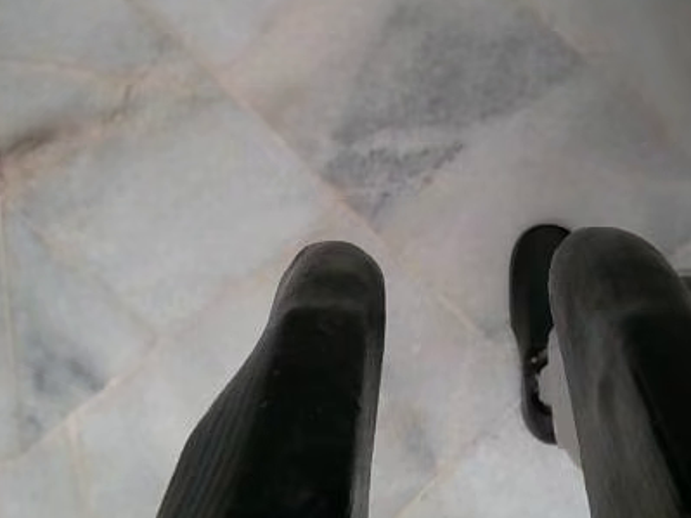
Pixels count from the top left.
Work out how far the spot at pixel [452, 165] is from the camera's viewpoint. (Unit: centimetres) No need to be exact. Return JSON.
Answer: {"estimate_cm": 63}
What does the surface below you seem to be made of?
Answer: Marble or similar stone
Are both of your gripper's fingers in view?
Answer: Yes, both are.
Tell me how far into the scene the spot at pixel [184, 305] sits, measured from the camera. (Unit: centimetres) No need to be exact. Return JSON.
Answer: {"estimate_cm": 69}
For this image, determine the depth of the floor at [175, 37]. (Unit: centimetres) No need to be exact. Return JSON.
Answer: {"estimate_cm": 67}
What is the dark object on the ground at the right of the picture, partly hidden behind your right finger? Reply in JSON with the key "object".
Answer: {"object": "a black shoe or sandal"}
